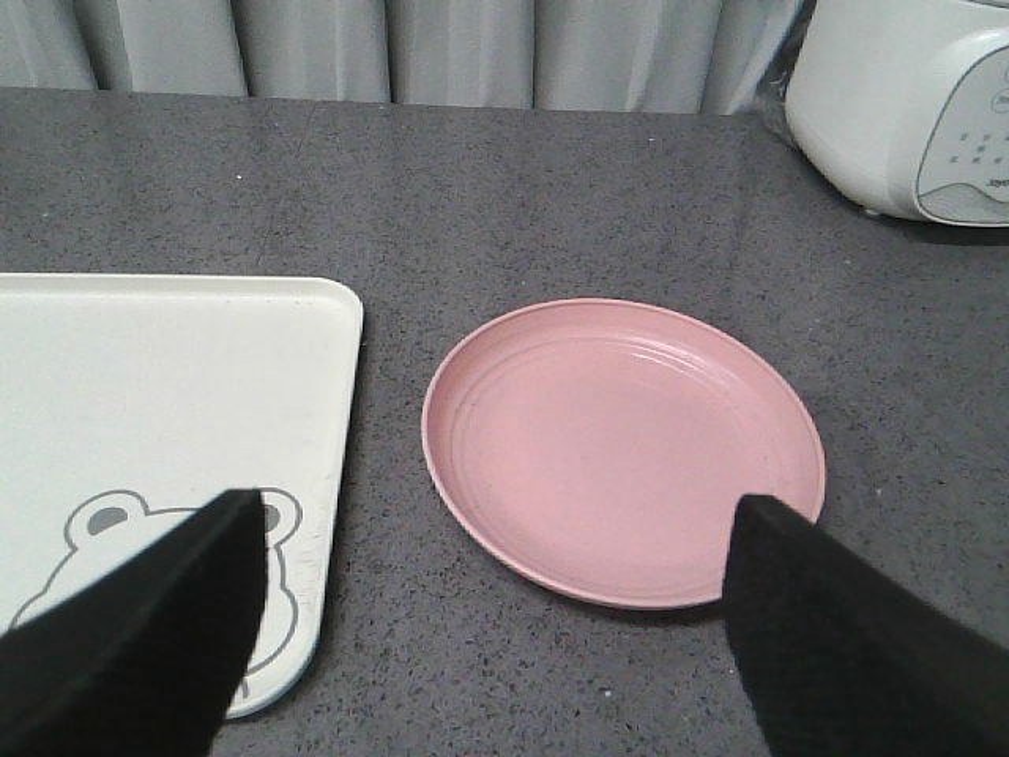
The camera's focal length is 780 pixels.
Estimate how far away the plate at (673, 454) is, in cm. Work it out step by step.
Actual size ≈ 19.2 cm
Endpoints: (426, 454), (822, 454)
Size in the image = 822 − 426 = 396 px
Distance = focal length × actual size / size in the image = 780 × 19.2 / 396 = 37.8 cm
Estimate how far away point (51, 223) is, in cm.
54.3
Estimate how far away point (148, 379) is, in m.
0.43
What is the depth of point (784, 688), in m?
0.10
